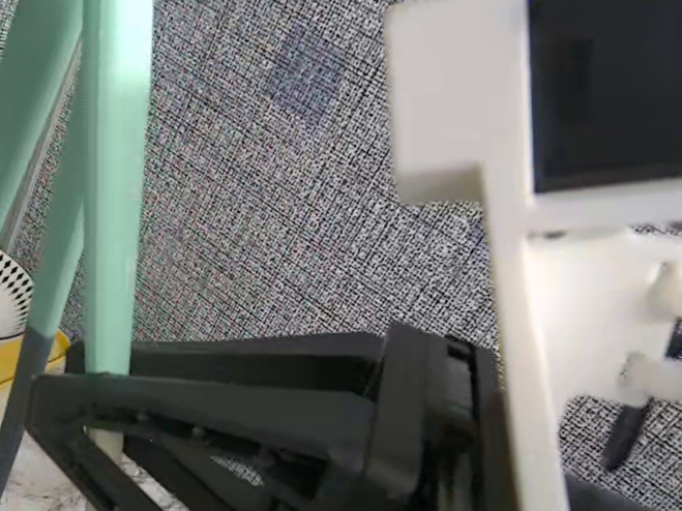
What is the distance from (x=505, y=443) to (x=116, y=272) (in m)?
0.08

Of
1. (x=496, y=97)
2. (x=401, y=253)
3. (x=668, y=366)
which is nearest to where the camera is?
(x=496, y=97)

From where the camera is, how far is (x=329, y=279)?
700 mm

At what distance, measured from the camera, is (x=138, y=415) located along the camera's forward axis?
0.14m

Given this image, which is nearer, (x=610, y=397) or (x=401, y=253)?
(x=610, y=397)

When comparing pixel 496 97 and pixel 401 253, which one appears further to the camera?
pixel 401 253

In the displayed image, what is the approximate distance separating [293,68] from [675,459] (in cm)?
44.3

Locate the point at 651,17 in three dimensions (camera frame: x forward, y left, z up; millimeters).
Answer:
(111, -38, 29)

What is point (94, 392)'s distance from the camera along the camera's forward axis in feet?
0.45

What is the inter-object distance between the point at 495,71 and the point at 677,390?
2.35 inches

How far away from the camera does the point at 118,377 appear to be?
0.14 metres

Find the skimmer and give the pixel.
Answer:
(112,178)

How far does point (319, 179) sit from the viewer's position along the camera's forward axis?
691 millimetres

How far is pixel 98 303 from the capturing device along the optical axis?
5.80 inches

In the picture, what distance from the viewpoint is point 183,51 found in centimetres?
71.0

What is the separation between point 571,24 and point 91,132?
8.7 centimetres

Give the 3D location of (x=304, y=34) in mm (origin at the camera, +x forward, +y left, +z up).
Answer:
(680, 41, 188)

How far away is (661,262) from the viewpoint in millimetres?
133
